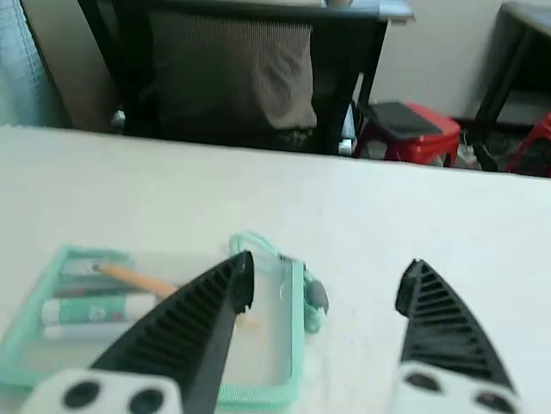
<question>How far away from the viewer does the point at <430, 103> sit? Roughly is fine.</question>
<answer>202 centimetres</answer>
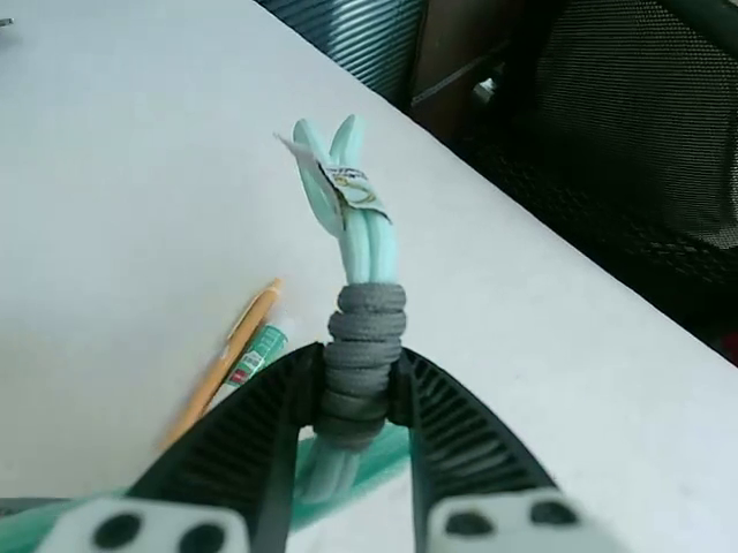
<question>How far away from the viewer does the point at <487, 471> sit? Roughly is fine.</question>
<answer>9 centimetres</answer>
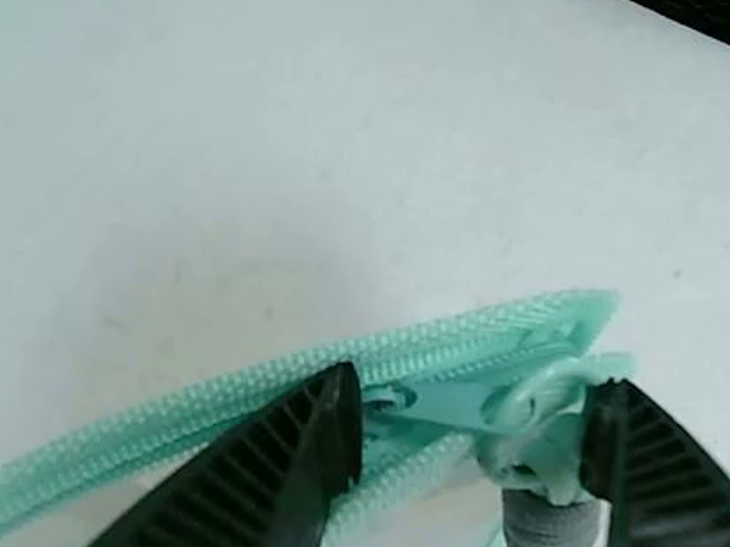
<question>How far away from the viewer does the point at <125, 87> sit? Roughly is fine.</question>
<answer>33 centimetres</answer>
